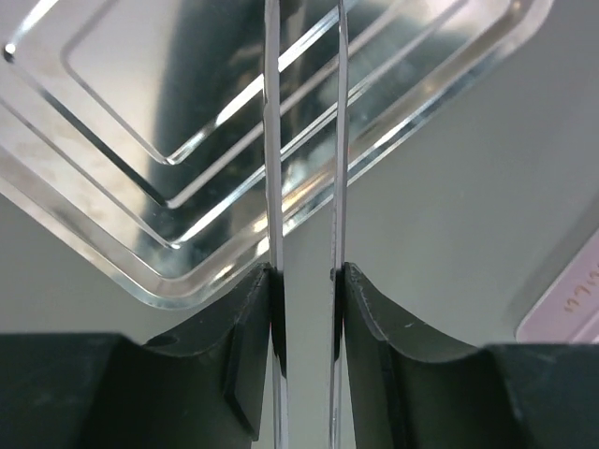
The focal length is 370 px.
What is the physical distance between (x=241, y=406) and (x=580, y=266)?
0.329 metres

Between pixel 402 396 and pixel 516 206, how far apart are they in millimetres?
277

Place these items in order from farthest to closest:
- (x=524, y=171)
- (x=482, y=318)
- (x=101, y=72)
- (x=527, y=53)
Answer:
(x=482, y=318)
(x=524, y=171)
(x=527, y=53)
(x=101, y=72)

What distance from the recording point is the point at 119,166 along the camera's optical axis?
24.2 cm

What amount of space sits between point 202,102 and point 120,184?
3.14 inches

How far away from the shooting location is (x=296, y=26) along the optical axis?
220 millimetres

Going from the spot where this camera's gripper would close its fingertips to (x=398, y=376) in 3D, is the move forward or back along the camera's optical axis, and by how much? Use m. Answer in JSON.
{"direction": "back", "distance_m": 0.092}

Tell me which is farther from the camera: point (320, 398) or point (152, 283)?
point (320, 398)

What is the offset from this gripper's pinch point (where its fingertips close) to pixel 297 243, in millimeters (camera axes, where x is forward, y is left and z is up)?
(127, 6, 5)

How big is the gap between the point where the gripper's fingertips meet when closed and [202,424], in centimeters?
8.9

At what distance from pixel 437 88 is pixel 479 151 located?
0.195 feet

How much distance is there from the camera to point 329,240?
27.8 cm

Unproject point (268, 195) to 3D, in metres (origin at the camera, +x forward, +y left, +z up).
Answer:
(0.259, 0.026, 0.021)

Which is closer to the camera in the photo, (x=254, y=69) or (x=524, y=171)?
(x=254, y=69)

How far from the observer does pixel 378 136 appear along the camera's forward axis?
9.73 inches

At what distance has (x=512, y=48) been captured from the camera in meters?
0.229

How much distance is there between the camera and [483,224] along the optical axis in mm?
287

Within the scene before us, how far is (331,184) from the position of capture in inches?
10.19

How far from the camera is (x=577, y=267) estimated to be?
0.303 meters

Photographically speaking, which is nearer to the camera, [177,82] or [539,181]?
[177,82]

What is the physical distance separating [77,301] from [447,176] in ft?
0.965

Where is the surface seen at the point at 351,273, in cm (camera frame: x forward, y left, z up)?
(13.0, -1.7, -1.7)

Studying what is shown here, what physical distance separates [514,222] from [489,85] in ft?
0.361

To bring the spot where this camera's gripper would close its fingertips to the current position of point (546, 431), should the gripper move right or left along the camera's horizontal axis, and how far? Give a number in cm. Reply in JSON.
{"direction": "right", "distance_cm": 1.8}

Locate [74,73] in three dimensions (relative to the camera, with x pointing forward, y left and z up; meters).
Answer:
(0.218, 0.139, 0.091)

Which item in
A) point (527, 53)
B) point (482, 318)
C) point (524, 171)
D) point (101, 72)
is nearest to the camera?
point (101, 72)

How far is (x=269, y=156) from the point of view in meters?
0.248
